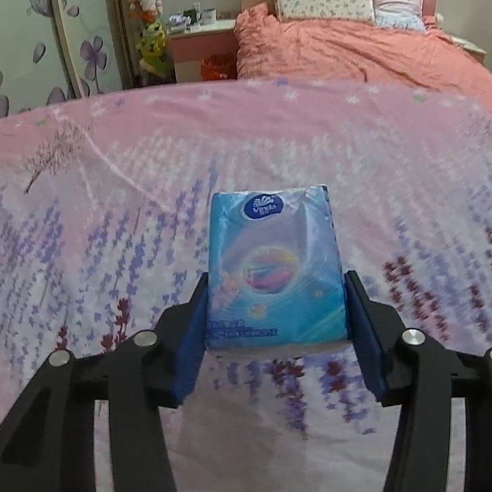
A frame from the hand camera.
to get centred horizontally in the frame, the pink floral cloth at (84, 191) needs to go right.
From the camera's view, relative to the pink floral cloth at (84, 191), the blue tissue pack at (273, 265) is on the right.
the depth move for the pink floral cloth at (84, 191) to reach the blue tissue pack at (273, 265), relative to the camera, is closer
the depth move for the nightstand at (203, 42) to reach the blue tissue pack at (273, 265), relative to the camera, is closer
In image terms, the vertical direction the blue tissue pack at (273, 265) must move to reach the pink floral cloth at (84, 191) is up.
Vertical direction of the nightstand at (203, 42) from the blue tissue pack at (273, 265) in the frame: up
